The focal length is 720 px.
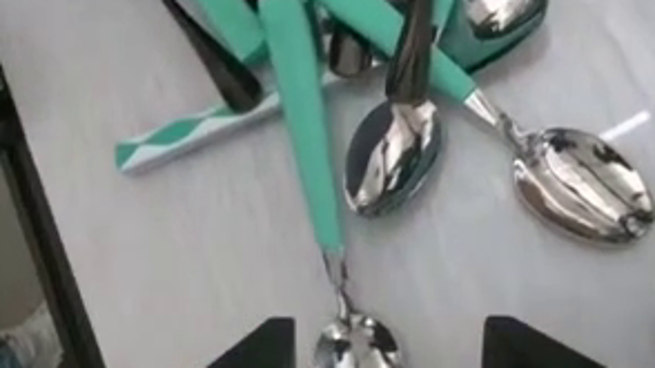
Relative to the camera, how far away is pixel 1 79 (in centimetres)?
37.7

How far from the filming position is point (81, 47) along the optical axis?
0.37 meters

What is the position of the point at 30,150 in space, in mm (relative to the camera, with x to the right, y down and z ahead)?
(-154, -17, 371)

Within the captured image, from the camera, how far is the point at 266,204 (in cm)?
32.5

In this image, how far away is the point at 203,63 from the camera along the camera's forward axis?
0.34m

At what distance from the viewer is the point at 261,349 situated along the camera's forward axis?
9.0cm

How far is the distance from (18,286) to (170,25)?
1144mm

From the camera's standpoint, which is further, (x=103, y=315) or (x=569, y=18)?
(x=103, y=315)

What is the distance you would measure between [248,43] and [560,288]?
0.555 ft

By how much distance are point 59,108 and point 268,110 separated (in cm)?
12.0

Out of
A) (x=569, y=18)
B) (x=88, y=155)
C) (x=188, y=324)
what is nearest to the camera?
(x=569, y=18)

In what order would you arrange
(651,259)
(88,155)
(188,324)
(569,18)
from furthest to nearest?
(88,155), (188,324), (569,18), (651,259)

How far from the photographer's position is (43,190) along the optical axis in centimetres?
37.0

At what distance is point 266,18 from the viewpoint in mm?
311

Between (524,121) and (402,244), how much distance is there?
0.07 m

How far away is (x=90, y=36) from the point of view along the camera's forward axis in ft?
1.22

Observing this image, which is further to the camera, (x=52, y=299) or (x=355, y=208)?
(x=52, y=299)

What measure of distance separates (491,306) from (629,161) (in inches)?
3.07

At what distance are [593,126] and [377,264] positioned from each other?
103mm

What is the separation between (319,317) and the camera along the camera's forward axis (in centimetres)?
30.9

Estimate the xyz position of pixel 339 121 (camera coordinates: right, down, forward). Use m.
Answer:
(0.005, -0.027, 0.318)

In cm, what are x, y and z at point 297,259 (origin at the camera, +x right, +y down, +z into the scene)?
(-1.3, 3.3, 31.6)

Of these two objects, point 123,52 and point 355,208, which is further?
point 123,52
